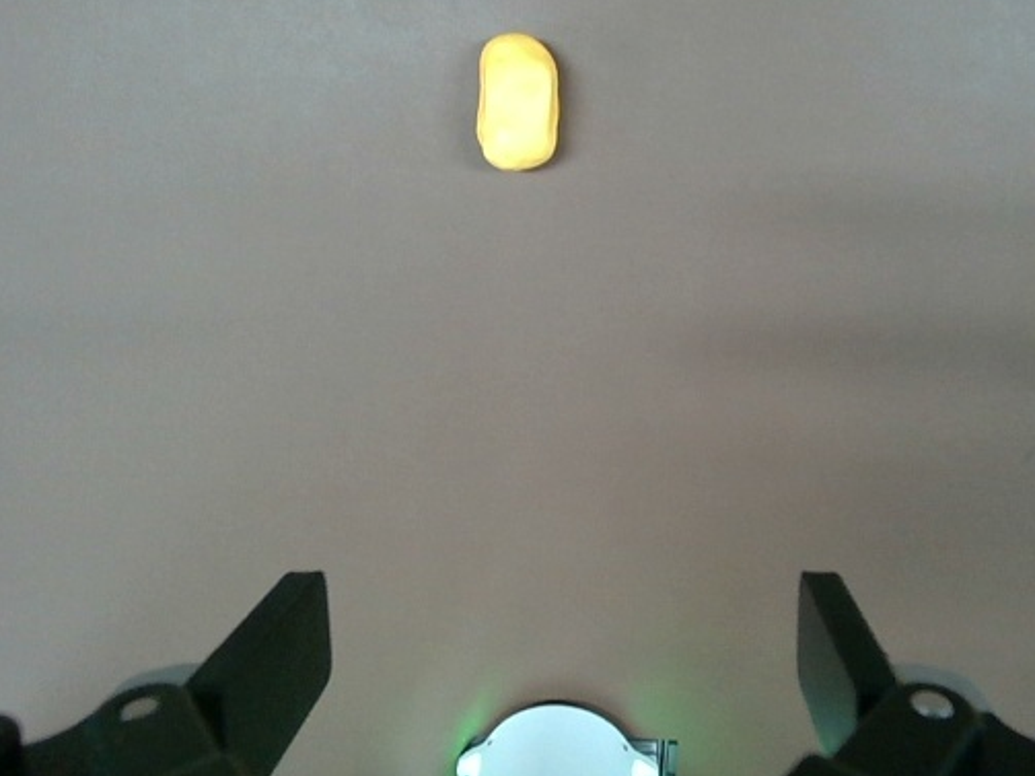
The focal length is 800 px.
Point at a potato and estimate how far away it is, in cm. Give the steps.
Pixel: (519, 101)
Edges: (518, 33), (518, 171)
Span in pixels = 171 - 33 = 138 px
True span: about 9.1 cm
Depth = focal length * true span / span in pixels = 800 * 9.1 / 138 = 52.8 cm
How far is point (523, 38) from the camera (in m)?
0.539
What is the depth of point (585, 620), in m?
0.697
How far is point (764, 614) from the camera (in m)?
0.689
